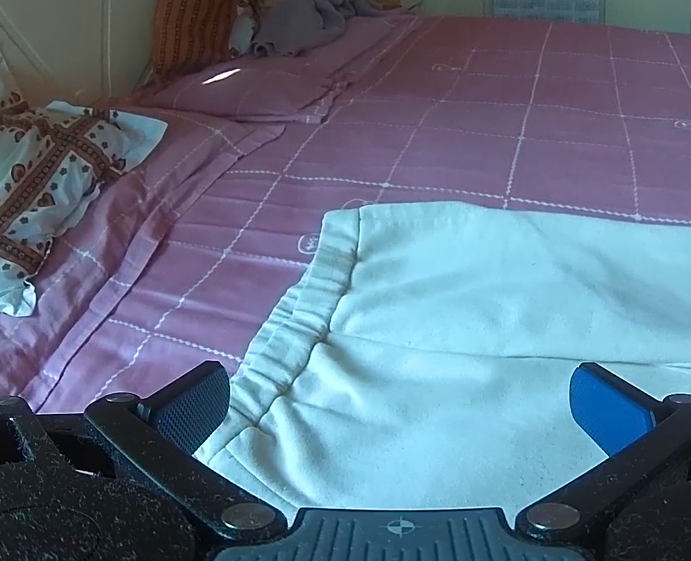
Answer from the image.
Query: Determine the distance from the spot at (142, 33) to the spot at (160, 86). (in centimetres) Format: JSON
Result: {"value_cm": 14.3}
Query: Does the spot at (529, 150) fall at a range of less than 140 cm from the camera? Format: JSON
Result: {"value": true}
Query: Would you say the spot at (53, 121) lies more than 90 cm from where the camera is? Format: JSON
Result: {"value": false}
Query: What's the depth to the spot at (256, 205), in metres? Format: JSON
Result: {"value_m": 0.649}
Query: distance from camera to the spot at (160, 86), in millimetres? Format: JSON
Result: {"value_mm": 928}
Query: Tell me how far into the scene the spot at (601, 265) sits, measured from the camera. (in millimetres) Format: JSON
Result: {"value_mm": 452}
